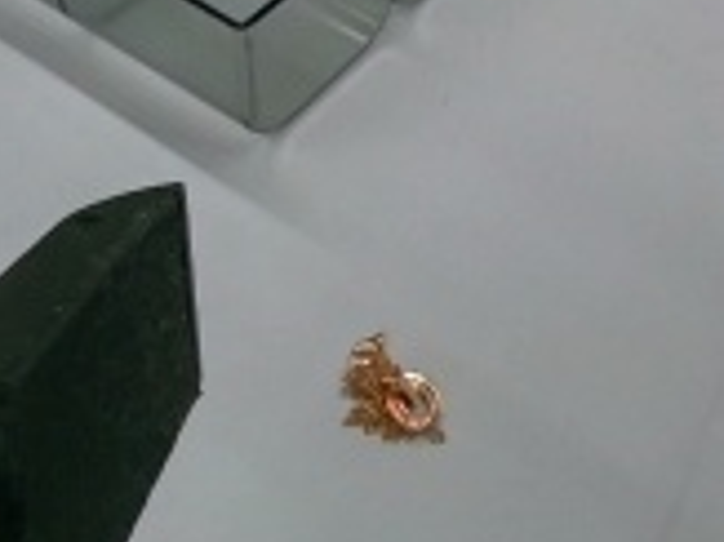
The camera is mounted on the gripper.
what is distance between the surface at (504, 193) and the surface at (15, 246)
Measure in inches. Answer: 4.5
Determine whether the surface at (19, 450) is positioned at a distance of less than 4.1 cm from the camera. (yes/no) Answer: No
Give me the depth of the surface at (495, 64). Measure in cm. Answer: 26.0
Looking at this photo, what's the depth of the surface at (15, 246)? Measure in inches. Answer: 8.8
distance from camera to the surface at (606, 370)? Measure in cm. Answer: 21.2
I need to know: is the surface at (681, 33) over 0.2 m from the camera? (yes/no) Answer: Yes
